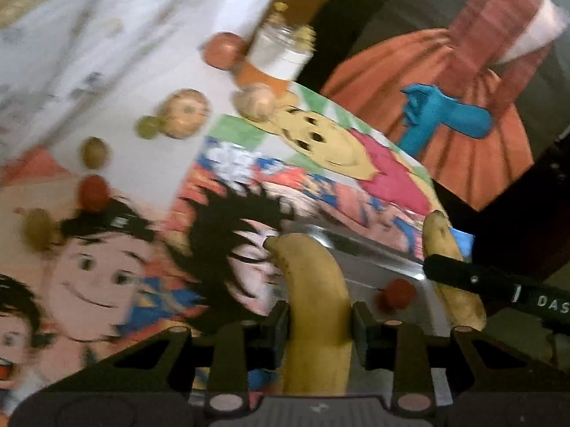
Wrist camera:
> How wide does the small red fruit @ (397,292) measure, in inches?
~1.2in.
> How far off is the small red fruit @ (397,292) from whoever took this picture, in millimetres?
~303mm.
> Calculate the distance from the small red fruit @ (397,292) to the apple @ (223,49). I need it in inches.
~16.4in.
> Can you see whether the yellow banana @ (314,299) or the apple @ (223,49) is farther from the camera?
The apple.
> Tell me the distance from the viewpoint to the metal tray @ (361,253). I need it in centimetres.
~33.5cm.
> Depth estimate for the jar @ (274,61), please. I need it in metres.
~0.395m.
